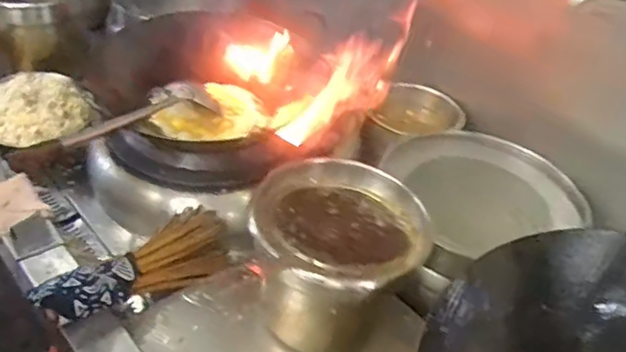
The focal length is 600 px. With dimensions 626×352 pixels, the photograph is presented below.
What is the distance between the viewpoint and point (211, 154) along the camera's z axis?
3.625 ft

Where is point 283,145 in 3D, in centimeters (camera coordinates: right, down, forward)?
(-5.6, -5.6, 111.2)

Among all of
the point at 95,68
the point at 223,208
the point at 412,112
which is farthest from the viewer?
the point at 412,112

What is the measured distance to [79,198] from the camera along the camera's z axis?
1.11m

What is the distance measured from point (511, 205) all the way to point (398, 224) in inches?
11.56

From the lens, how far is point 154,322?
0.86 metres

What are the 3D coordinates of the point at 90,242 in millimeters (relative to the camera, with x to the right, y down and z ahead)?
(-399, 118, 1039)

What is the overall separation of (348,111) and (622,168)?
1.562 feet

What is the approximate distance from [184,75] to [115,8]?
403mm

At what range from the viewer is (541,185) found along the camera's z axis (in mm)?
1044

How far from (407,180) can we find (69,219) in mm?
620

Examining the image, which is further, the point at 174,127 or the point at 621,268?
the point at 174,127

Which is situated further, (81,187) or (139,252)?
(81,187)

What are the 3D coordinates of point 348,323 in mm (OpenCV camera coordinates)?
(51, 212, 861)

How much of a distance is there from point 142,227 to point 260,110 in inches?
13.20

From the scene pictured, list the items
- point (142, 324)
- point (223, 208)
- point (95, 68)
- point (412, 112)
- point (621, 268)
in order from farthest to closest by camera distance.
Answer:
point (412, 112)
point (95, 68)
point (223, 208)
point (142, 324)
point (621, 268)

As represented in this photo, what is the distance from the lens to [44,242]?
3.002 ft

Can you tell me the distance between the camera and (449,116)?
1325 millimetres

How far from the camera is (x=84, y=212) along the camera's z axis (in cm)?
111.0

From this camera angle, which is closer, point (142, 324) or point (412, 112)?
point (142, 324)

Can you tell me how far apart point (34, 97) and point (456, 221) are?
84.1 centimetres

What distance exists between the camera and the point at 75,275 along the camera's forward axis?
81.3 cm

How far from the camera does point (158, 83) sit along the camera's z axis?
1.26 m
